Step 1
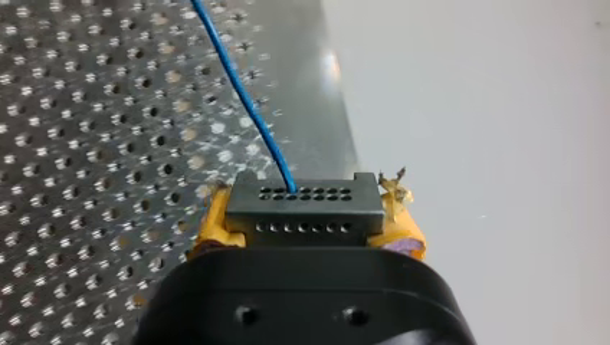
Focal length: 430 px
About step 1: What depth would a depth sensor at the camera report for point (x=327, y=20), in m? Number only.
0.328

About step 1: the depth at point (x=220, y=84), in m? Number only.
0.313

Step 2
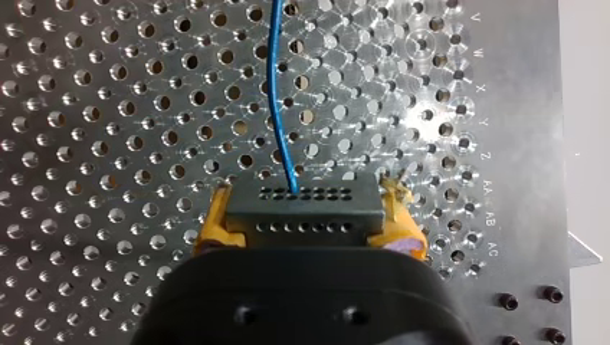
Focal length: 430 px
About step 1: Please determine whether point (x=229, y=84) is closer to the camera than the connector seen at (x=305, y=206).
Nope

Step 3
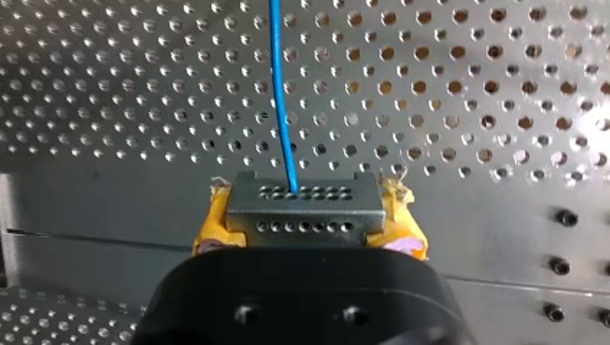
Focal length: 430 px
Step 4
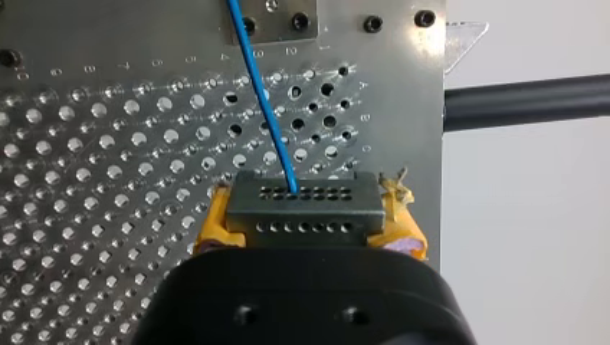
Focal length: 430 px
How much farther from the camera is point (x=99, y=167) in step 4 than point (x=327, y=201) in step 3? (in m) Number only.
0.173

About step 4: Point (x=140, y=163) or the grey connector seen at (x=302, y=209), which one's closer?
grey connector seen at (x=302, y=209)

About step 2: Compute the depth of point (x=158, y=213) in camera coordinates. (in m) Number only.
0.271

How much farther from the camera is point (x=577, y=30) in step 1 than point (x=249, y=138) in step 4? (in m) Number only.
0.062

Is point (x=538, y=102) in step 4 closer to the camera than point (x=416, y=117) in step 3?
Nope

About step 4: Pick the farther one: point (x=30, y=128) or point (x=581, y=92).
point (x=581, y=92)

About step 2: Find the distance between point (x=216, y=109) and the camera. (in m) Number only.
0.261

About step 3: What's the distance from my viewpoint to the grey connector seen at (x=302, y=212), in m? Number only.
0.119

